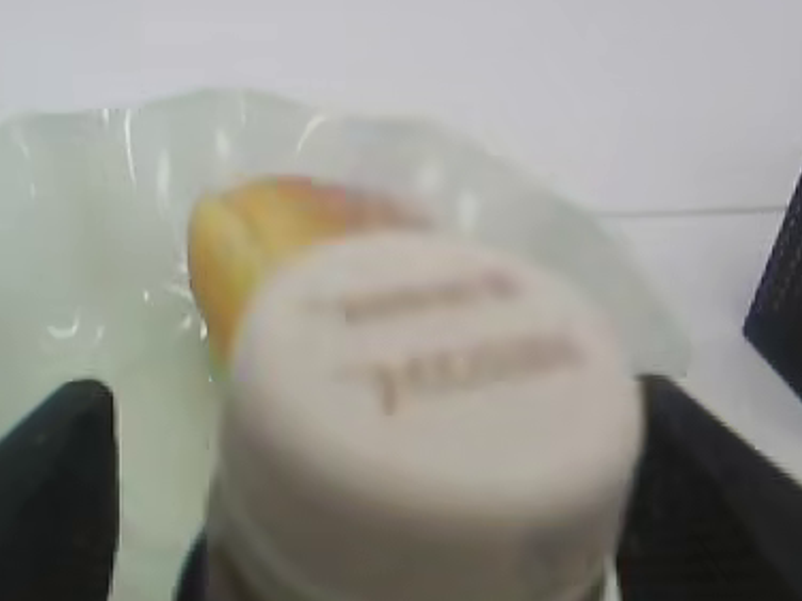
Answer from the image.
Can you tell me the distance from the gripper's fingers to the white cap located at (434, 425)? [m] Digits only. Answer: 0.048
